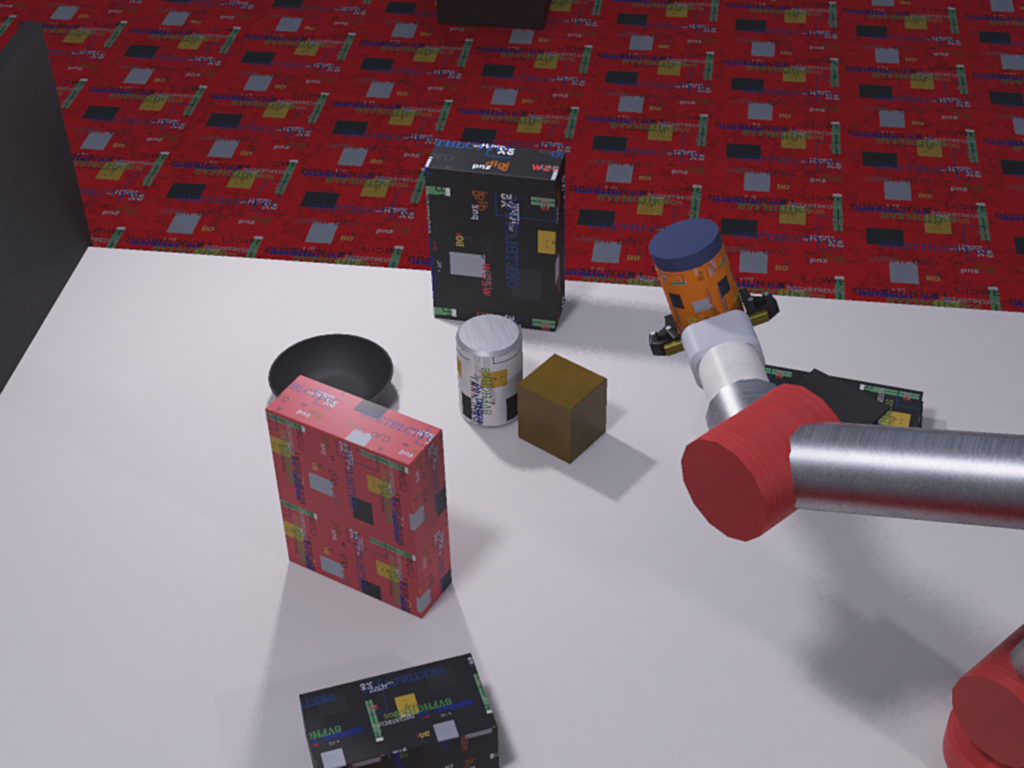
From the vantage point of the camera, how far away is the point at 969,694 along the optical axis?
4.443 ft

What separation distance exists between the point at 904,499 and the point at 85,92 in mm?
3104

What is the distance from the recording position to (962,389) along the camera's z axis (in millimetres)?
1824

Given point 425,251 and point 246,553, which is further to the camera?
point 425,251

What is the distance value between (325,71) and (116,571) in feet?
8.189

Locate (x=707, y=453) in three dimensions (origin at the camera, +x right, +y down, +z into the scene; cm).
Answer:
(15.3, 5.4, 123.5)

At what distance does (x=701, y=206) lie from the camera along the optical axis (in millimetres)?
3441

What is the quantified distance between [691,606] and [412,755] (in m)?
0.346

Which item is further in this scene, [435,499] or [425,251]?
[425,251]

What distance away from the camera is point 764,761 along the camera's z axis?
1.434 m

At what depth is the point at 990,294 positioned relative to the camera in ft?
10.437

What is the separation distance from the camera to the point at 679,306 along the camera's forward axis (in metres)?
1.451

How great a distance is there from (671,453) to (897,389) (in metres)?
0.262

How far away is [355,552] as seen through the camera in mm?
1562

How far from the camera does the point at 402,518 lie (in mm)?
1488

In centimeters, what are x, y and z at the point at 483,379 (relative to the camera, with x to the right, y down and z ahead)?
(-3.1, -0.5, 173.9)

